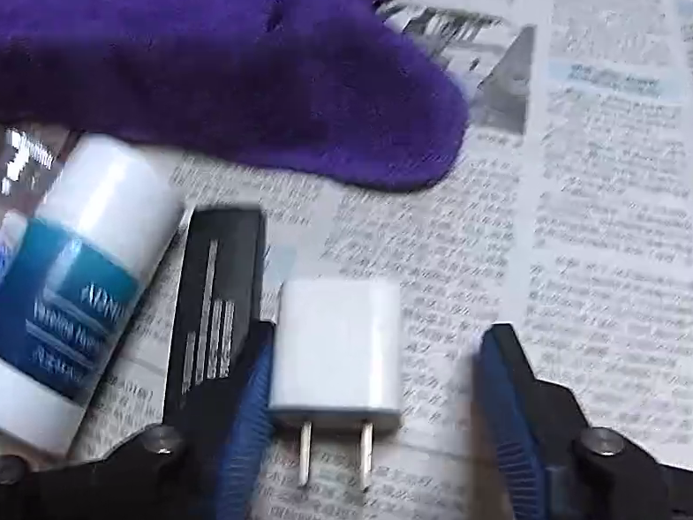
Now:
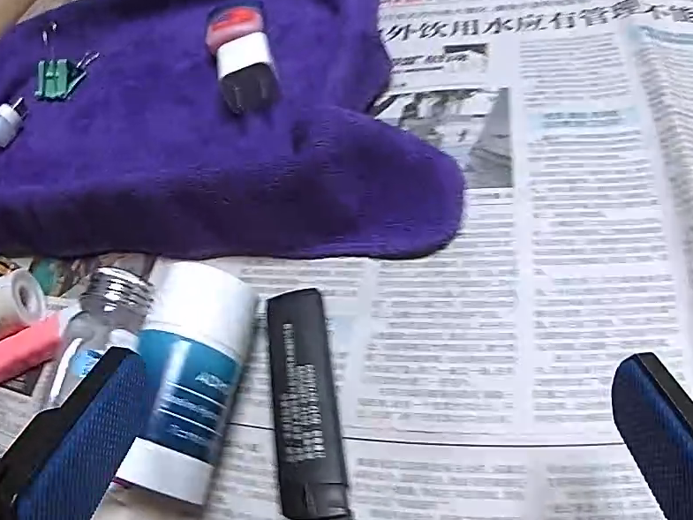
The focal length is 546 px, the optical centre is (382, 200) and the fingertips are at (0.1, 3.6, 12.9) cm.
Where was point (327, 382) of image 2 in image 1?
[248, 328]
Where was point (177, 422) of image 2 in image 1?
[45, 343]
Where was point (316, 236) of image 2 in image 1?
[273, 142]
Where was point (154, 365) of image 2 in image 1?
[35, 266]
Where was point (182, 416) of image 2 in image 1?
[54, 337]
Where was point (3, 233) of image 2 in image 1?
out of view
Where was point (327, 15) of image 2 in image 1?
out of view
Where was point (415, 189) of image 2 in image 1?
[404, 109]
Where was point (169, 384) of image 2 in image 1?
[47, 293]
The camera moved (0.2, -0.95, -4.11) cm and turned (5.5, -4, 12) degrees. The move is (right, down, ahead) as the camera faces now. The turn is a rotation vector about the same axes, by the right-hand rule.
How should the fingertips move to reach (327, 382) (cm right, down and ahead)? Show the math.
In image 1: (248, 328)
Lens distortion: too large to triangulate
Depth ≈ 16.2 cm
Right of the camera ≈ -1.7 cm
Down from the camera ≈ 5.7 cm
From the fingertips = (right, down, depth) - fingertips = (-1.7, 5.7, 16.2) - (0.1, 3.6, 12.9) = (-1.8, 2.1, 3.3) cm
Between the fingers? no
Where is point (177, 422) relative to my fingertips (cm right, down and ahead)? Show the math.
In image 1: (45, 343)
Lens distortion: too large to triangulate
Depth ≈ 14.2 cm
Right of the camera ≈ -6.0 cm
Down from the camera ≈ 6.5 cm
From the fingertips = (right, down, depth) - fingertips = (-6.0, 6.5, 14.2) - (0.1, 3.6, 12.9) = (-6.1, 2.9, 1.3) cm
Between the fingers? no
